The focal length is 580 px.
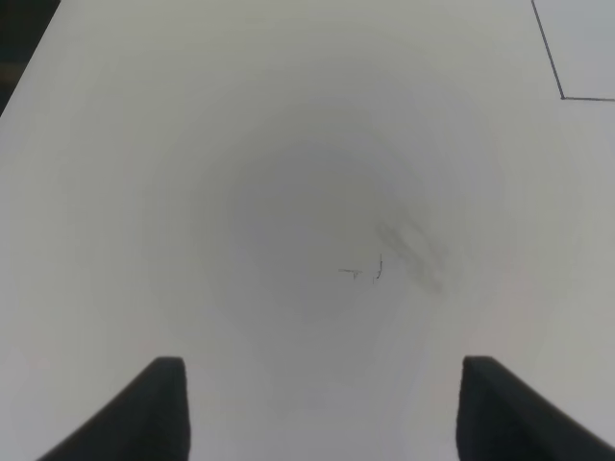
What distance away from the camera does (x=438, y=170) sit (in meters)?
0.444

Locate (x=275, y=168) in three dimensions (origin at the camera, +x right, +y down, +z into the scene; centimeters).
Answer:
(-2.4, -4.5, 44.9)

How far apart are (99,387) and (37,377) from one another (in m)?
0.040

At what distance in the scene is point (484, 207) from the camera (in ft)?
1.391

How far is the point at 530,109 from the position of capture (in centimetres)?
47.7

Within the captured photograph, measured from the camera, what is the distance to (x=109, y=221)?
0.425 metres

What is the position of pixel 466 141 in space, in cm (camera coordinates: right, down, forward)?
(12.5, -6.7, 46.0)

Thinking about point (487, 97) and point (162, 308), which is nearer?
point (162, 308)

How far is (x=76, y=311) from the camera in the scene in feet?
1.263

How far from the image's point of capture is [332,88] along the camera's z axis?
496mm

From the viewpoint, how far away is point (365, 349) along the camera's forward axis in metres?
0.367

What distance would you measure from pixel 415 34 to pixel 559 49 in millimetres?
125

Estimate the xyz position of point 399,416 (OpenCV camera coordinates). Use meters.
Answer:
(0.054, 0.111, 0.343)

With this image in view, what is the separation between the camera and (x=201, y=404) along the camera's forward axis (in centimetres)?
34.9

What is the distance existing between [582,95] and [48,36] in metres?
0.471

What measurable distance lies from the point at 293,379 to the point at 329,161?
0.572ft

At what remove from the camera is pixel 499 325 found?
1.226ft

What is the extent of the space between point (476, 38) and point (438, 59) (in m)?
0.044

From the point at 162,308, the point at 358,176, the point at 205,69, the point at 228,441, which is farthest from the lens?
the point at 205,69

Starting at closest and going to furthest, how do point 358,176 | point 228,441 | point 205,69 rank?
point 228,441 → point 358,176 → point 205,69

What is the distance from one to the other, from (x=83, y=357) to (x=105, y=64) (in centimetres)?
27.3

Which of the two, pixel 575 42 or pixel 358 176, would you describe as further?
pixel 575 42

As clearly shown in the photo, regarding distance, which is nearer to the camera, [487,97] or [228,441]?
[228,441]
